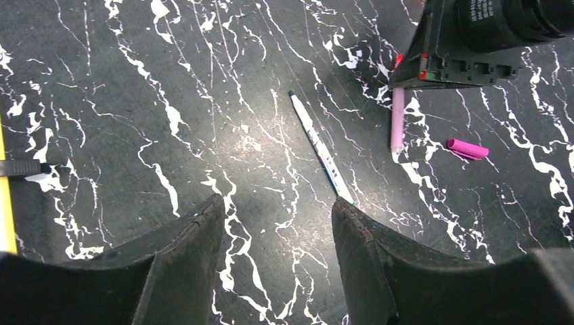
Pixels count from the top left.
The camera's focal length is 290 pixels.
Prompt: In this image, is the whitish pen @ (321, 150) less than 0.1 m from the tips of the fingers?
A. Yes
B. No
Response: B.

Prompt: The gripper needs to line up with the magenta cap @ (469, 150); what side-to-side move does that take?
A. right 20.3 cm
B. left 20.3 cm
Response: A.

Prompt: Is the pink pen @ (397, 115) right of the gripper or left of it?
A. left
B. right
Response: B.

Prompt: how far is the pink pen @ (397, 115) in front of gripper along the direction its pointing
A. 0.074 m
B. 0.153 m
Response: B.

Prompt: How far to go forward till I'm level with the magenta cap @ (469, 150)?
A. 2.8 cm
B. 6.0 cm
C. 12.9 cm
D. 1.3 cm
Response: C.

